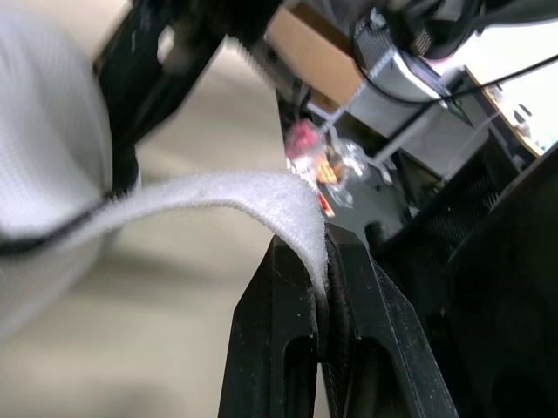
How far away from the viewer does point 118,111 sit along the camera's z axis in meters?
0.116

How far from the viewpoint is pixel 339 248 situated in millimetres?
70

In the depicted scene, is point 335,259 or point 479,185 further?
point 479,185

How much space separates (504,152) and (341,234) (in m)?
0.442

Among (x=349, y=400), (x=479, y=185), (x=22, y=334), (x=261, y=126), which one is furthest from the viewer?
(x=479, y=185)

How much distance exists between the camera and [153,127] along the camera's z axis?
129 mm

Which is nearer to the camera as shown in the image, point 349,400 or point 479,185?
point 349,400

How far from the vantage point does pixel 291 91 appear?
149 mm

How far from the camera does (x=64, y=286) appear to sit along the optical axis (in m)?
0.110

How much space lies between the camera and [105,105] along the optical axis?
0.113m

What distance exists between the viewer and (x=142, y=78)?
0.382ft

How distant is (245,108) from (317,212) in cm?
19.9

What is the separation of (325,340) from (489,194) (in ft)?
1.604

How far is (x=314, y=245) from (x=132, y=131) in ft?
0.288

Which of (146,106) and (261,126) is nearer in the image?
(146,106)

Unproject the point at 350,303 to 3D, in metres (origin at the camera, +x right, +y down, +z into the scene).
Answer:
(0.012, 0.017, 0.060)

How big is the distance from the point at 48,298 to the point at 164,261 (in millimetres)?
44

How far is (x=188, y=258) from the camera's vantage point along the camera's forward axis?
0.150 m

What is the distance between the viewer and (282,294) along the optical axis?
0.062 m

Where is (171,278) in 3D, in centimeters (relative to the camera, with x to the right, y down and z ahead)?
(-4.4, 2.8, 14.0)

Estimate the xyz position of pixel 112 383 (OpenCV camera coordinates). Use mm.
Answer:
(-52, 55, 106)

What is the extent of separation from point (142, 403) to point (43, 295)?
0.151ft

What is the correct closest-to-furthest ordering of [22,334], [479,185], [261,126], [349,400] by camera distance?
[349,400]
[22,334]
[261,126]
[479,185]
